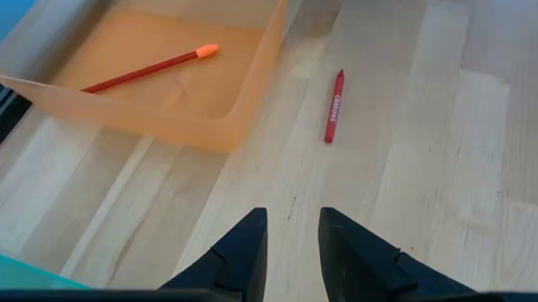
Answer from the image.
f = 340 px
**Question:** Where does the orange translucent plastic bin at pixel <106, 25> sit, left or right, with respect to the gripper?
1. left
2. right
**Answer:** 1. left

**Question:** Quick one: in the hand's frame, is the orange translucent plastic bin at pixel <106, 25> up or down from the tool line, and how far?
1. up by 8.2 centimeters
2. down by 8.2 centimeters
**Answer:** 1. up by 8.2 centimeters

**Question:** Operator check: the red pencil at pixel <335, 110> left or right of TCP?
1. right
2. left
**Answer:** 1. right

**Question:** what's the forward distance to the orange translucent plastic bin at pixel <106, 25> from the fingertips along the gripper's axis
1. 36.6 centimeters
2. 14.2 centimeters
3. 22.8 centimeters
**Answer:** 1. 36.6 centimeters

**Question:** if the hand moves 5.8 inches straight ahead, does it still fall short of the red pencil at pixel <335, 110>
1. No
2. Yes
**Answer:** 2. Yes

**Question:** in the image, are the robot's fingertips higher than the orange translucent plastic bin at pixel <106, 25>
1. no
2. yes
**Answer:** 1. no

